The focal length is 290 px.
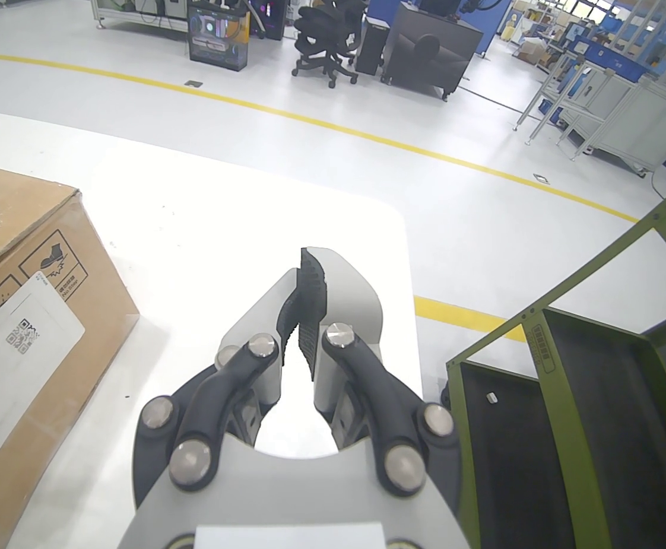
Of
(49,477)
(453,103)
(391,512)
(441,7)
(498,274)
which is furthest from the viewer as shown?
(453,103)

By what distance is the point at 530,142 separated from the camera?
2830mm

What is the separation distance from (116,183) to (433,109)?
117.93 inches

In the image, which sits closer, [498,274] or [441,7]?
[498,274]

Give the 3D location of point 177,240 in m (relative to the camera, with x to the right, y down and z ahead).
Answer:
(-0.212, -0.044, 0.359)

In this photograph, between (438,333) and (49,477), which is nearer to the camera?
(49,477)

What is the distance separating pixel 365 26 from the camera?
2.59m

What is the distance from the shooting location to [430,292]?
1.27 m

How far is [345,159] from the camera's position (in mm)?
1788

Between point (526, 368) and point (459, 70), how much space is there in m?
2.82

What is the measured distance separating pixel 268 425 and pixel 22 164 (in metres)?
0.54

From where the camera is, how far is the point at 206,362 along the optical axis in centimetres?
27.7

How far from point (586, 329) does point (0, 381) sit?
3.187 ft

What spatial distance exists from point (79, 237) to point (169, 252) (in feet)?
0.57

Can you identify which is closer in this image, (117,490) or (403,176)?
(117,490)

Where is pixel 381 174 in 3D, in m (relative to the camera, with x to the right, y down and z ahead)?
(0.285, -0.616, 1.782)

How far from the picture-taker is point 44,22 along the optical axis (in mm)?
2256

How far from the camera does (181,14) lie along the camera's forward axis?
236.8 cm

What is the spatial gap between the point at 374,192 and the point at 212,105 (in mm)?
1281

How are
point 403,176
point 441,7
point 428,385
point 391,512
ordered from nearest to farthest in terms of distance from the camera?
1. point 391,512
2. point 428,385
3. point 403,176
4. point 441,7

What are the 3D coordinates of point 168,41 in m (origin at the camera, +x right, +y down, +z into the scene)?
(-1.576, -2.254, 2.448)

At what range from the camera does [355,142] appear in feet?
6.43

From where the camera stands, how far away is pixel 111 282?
0.22 metres
